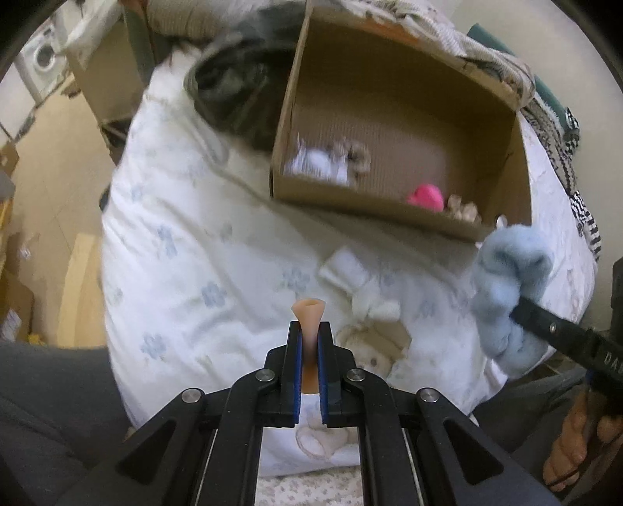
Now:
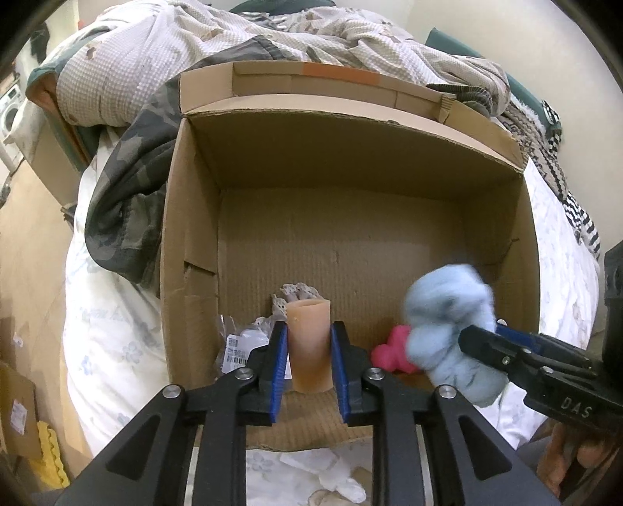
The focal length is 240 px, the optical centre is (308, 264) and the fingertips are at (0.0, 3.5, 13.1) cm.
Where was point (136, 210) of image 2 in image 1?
[231, 74]
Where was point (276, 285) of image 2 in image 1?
[335, 138]
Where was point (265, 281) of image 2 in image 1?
[327, 133]
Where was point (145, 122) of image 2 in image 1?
[244, 27]
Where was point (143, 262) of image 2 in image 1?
[235, 103]
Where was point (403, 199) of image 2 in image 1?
[429, 116]
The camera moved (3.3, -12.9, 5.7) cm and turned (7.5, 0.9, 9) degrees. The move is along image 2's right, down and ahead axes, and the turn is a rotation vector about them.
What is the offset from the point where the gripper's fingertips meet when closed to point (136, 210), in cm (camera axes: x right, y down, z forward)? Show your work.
Match in image 1: (231, 74)
Lens distortion: too large to triangulate
Depth ≈ 17.5 cm
Right of the camera ≈ -15.8 cm
Down from the camera ≈ -5.0 cm
Offset = (right, down, depth) - fingertips = (-15.8, -5.0, 17.5) - (0.0, 3.5, 13.1) = (-15.8, -8.5, 4.4) cm
Between the fingers? no
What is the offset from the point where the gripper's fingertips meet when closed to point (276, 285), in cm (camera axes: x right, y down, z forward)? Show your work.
Match in image 1: (335, 138)
Lens distortion: too large to triangulate
Depth ≈ 20.3 cm
Right of the camera = (x - centre x) · depth / focal length = (276 - 308) · 20.3 / 240 = -2.7 cm
Down from the camera = (y - centre y) · depth / focal length = (285 - 264) · 20.3 / 240 = 1.8 cm
Offset = (right, down, depth) - fingertips = (-2.7, 1.8, 20.3) - (0.0, 3.5, 13.1) = (-2.7, -1.7, 7.2) cm
Between the fingers? no
